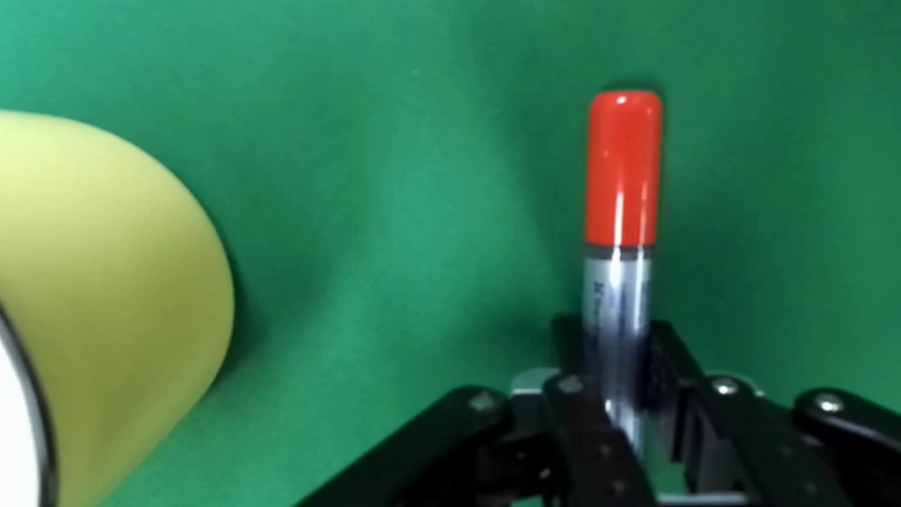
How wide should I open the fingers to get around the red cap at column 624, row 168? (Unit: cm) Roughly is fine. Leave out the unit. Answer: 2
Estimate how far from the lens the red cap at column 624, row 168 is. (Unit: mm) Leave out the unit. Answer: 149
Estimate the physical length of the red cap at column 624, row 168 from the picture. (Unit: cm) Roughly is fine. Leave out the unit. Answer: 4
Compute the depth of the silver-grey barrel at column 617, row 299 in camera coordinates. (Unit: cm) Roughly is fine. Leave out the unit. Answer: 15
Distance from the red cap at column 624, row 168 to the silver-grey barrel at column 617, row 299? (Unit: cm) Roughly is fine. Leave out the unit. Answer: 3
